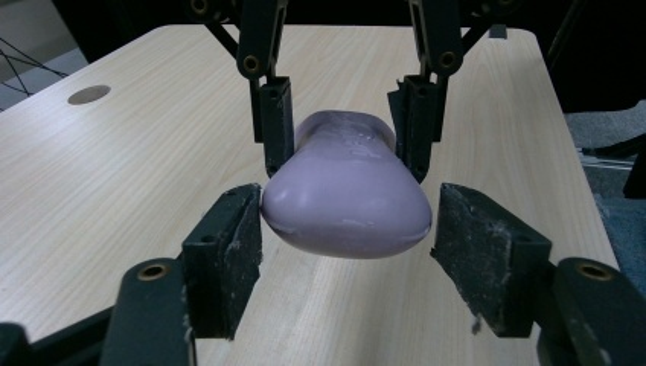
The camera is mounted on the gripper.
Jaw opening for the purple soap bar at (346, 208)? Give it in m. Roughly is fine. 0.05 metres
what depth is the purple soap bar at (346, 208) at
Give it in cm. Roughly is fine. 10 centimetres
